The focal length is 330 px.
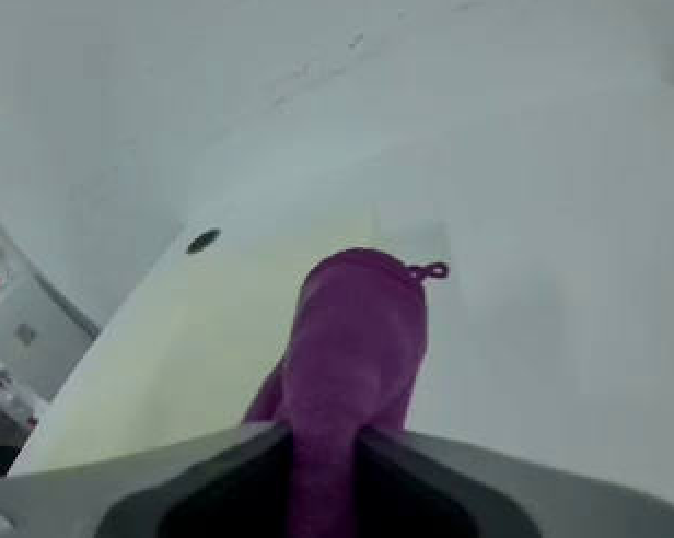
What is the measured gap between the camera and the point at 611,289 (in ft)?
0.631

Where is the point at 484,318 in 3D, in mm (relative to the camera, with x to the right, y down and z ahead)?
(104, 35, 223)

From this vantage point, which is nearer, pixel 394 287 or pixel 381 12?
pixel 394 287

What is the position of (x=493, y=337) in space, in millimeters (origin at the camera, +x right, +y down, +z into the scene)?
(104, 46, 208)

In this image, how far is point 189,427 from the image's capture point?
242 mm

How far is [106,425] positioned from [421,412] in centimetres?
30.8

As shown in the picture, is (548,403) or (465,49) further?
(465,49)

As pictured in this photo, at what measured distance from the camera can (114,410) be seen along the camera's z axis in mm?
290

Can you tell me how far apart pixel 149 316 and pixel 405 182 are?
38.9cm

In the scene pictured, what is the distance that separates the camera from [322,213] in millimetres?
435

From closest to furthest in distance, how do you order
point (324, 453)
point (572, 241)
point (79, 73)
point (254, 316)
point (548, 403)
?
point (324, 453) → point (548, 403) → point (572, 241) → point (254, 316) → point (79, 73)

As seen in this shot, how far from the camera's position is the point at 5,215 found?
725 mm

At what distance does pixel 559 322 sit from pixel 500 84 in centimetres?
40.6

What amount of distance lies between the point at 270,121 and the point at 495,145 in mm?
347

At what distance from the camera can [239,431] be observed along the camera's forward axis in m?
0.094

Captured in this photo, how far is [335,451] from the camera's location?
96 mm

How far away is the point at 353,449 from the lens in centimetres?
9.7
